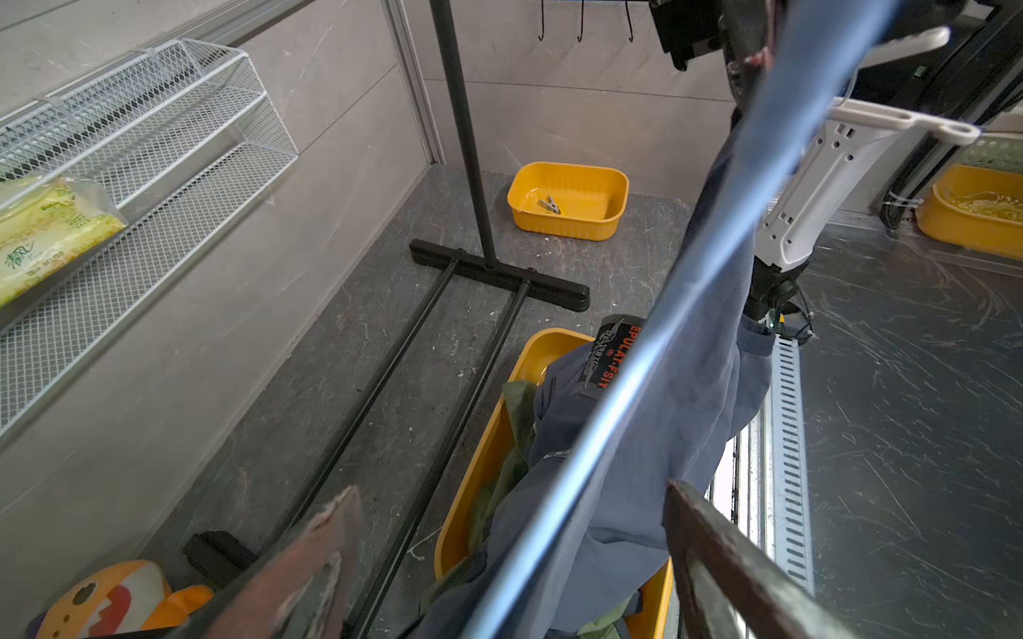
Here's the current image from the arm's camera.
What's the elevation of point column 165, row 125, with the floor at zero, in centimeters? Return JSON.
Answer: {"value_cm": 36.8}
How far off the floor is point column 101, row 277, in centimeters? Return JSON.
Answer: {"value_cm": 28.6}
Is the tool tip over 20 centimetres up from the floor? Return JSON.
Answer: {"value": true}
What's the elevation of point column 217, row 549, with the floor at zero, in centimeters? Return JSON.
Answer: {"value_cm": 2.7}
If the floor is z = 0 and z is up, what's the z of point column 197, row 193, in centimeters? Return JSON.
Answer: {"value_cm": 28.8}
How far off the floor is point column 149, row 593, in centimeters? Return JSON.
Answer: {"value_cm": 5.4}
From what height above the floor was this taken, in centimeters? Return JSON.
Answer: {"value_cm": 54.7}
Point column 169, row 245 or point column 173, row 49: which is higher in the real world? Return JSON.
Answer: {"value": "point column 173, row 49"}
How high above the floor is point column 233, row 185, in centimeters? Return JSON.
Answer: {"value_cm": 28.4}
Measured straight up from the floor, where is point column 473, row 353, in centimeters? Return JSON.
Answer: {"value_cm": 0.0}
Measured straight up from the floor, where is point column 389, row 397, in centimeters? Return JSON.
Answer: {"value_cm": 0.0}
